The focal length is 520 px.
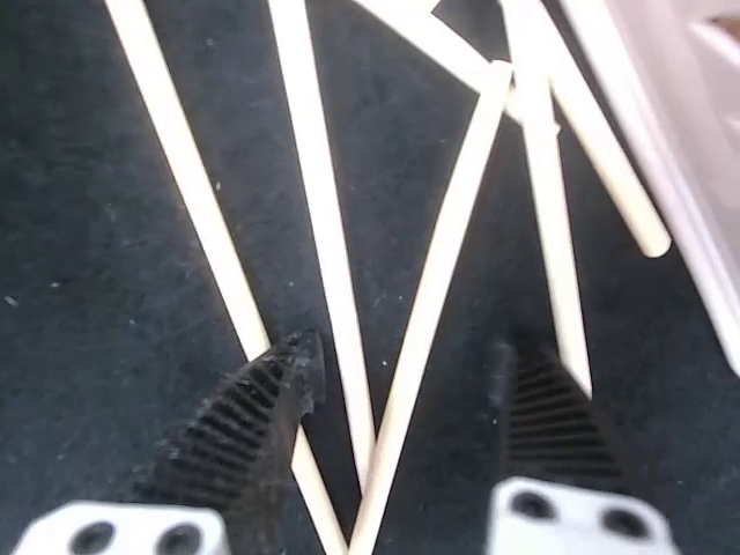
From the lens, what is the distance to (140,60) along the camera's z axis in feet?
0.315

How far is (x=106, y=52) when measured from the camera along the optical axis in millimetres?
95

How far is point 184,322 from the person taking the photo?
115 millimetres

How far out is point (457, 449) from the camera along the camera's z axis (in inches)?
5.23

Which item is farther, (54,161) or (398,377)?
(398,377)

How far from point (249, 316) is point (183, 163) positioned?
3.5 centimetres

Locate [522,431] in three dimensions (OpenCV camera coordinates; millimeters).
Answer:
(28, 28, 92)

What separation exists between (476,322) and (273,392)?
48mm

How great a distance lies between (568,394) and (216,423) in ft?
0.211

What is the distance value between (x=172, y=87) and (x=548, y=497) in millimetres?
94

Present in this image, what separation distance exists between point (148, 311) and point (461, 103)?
7.8 cm

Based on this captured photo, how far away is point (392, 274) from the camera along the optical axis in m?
0.115

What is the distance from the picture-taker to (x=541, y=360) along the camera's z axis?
0.108 metres

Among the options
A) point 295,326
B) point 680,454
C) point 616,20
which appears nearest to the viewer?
point 616,20

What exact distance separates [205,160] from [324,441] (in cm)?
7.2

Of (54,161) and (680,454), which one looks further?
(680,454)

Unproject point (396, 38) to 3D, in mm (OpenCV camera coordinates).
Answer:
(6, -43, 98)

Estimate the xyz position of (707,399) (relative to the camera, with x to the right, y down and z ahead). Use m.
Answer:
(0.087, 0.033, 0.133)

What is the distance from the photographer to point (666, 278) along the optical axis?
11.9cm

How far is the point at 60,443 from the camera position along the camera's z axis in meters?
0.124

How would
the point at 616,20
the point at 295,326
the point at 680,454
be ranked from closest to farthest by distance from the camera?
the point at 616,20 < the point at 295,326 < the point at 680,454

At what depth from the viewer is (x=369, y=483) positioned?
0.439 feet
